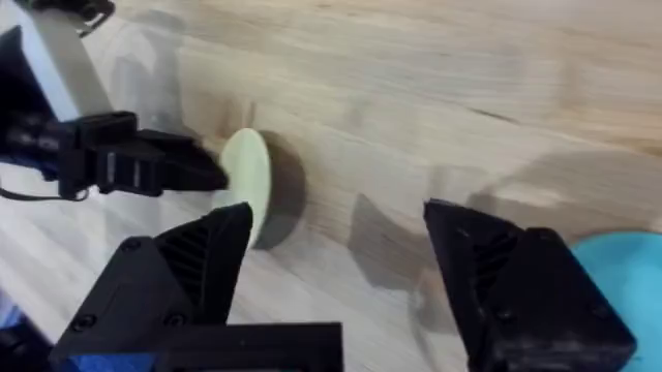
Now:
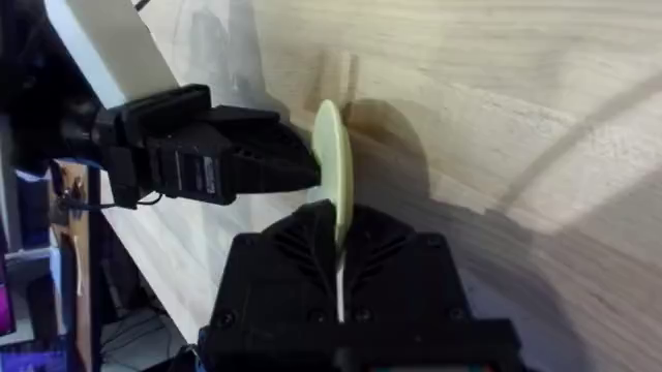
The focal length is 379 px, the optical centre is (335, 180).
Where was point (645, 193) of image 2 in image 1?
[398, 178]
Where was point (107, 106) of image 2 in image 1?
[60, 120]
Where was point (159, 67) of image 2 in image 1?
[102, 94]
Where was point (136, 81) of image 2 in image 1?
[87, 102]
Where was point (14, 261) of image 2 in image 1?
out of view
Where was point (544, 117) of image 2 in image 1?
[357, 142]
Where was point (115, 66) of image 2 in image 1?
[74, 89]
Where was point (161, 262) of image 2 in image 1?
[43, 281]
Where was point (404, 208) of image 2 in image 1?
[283, 199]
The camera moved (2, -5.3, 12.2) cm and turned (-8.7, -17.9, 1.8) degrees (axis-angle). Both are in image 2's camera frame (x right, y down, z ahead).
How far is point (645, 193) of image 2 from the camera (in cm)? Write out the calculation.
Match in image 1: (398, 178)
Lens distortion: small
Without the rotation = (398, 178) rotated by (8.7, 17.9, -1.8) degrees = (532, 112)
Disparity in x = 532 - 645 = -113 px
Pixels from centre = 532 - 335 = 197 px
Depth = (focal length · move right - pixels from centre · move ahead) / disparity = (379 · 2 - 197 · 12.2) / (-113) = (758 - 2403.4) / (-113) = -1645.4 / (-113) = 14.6 cm
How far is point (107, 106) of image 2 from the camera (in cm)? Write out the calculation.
Match in image 1: (60, 120)
Lens distortion: small
Without the rotation = (60, 120) rotated by (8.7, 17.9, -1.8) degrees = (204, 79)
Disparity in x = 204 - 107 = 97 px
Pixels from centre = 204 - 335 = -131 px
Depth = (focal length · move right - pixels from centre · move ahead) / disparity = (379 · 2 - (-131) · 12.2) / 97 = (758 - (-1598.2)) / 97 = 2356.2 / 97 = 24.3 cm
